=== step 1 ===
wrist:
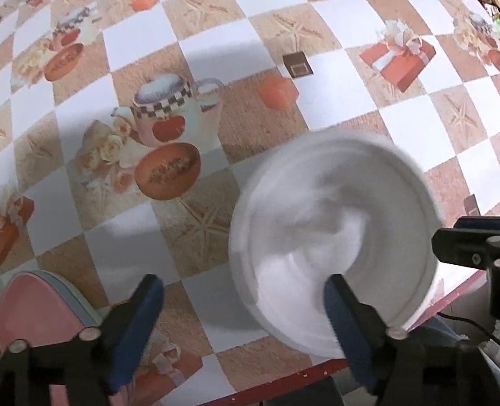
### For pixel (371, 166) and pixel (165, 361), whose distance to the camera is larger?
pixel (165, 361)

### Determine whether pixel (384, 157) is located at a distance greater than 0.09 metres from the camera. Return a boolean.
true

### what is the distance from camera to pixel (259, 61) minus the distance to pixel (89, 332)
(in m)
approx. 0.129 metres

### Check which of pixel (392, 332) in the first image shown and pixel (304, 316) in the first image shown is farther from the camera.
pixel (304, 316) in the first image shown

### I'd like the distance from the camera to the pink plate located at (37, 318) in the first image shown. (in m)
approx. 0.156 metres

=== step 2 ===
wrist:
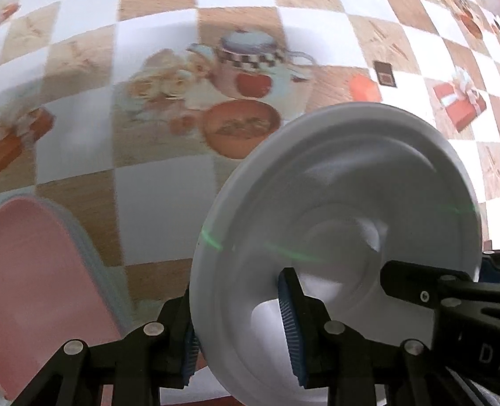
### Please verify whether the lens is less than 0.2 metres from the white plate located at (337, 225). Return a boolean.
true

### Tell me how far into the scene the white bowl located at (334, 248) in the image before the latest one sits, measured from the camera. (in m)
approx. 0.182 metres

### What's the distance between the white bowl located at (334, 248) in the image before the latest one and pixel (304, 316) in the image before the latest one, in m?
approx. 0.054 metres

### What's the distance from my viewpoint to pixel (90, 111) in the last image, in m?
approx. 0.155 metres

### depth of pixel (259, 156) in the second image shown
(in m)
approx. 0.085 metres

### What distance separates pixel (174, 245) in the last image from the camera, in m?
approx. 0.158 metres

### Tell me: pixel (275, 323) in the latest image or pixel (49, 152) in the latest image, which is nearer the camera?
pixel (275, 323) in the latest image

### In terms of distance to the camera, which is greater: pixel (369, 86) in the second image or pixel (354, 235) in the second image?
pixel (369, 86) in the second image

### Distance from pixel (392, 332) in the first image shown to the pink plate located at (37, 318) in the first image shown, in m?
approx. 0.243 metres

